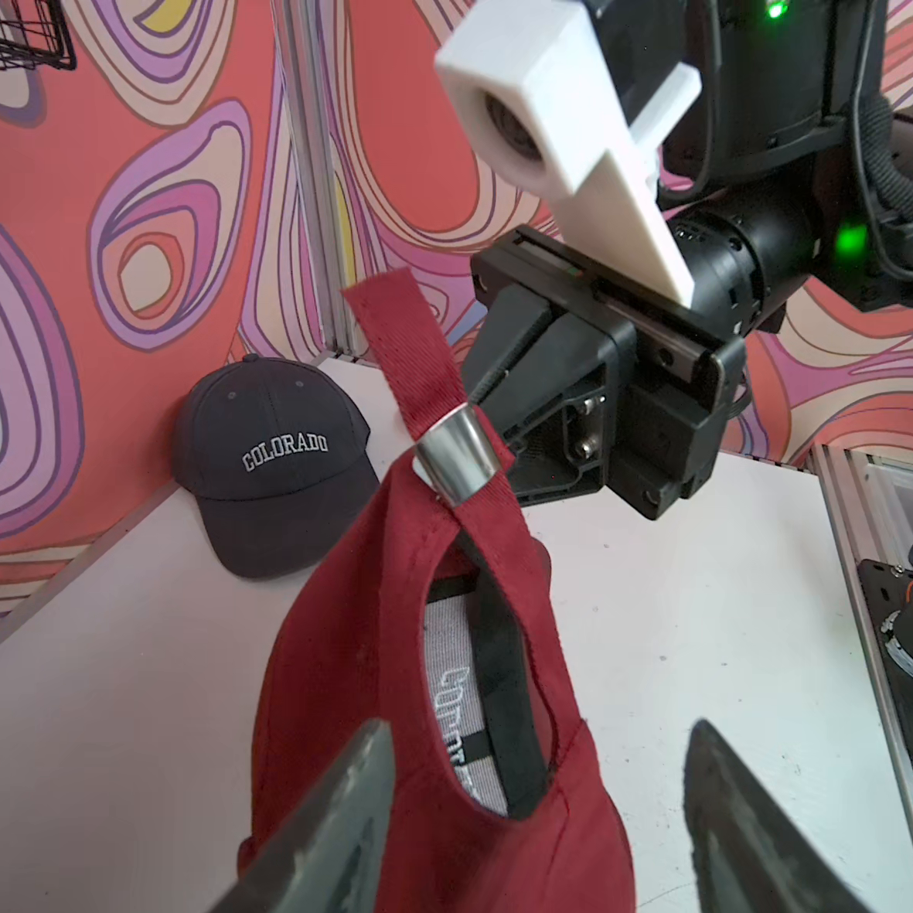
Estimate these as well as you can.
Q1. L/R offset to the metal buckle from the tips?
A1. Left: 2.0 centimetres.

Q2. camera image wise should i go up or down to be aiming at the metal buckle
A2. Up.

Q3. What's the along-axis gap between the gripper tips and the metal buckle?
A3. Approx. 6.3 centimetres.

